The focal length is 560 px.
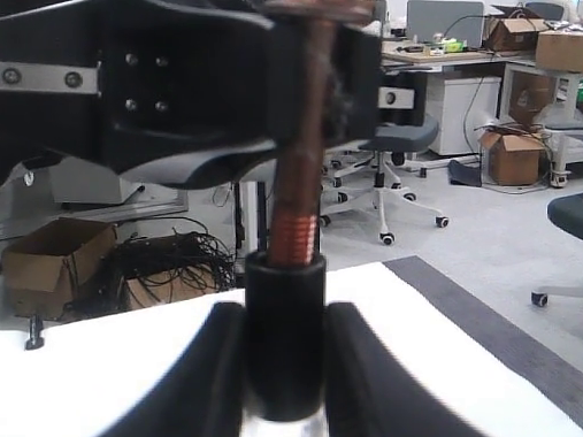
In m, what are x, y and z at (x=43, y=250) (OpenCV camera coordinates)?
(-0.937, 0.118, 2.135)

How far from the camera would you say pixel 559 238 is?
2.66 metres

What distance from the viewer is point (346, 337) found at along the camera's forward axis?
10.1cm

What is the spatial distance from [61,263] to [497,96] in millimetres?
2839

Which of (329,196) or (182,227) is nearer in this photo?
(182,227)

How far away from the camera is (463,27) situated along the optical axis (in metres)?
3.59

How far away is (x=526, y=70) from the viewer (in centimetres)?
336.6

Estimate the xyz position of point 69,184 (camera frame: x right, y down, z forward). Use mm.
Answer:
(-1167, -179, 2957)

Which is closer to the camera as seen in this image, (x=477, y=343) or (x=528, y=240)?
(x=477, y=343)

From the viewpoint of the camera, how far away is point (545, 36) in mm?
3163

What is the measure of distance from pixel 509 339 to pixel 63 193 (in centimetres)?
271.4

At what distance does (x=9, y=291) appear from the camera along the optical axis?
206.0 cm

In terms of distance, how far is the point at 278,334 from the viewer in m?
0.11

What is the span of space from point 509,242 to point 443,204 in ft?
1.72

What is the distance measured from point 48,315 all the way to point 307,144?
7.142ft

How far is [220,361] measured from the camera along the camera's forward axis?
92 mm

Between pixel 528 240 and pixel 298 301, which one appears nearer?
pixel 298 301

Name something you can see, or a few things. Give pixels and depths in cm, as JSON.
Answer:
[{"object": "bolt", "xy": [312, 123], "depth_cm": 10.5}, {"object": "black sleeve", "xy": [285, 335], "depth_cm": 10.9}]
